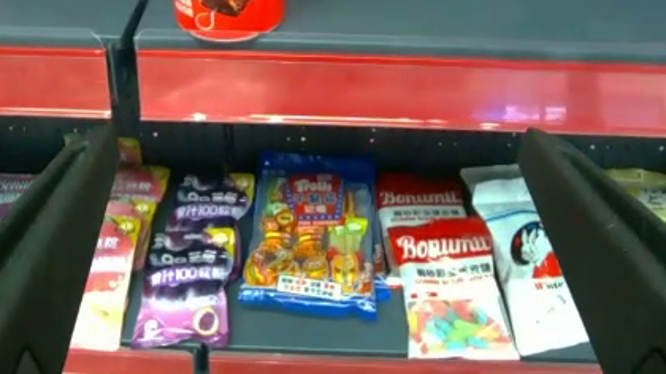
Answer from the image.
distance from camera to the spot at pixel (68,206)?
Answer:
Approximately 3.9 in
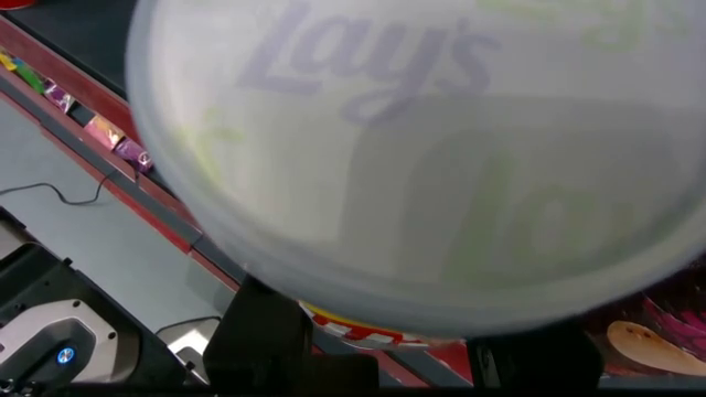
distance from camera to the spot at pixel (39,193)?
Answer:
Approximately 52.8 in
